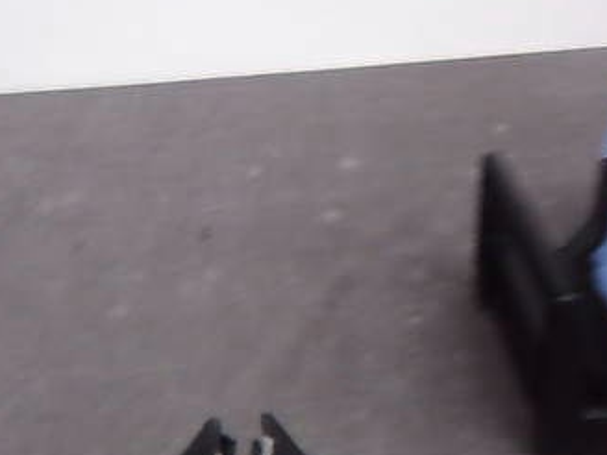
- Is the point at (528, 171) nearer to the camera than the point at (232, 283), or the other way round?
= point at (232, 283)
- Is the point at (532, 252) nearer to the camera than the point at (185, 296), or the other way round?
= point at (532, 252)
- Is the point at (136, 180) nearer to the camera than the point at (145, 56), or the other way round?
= point at (136, 180)
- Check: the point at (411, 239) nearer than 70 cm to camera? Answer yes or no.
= yes
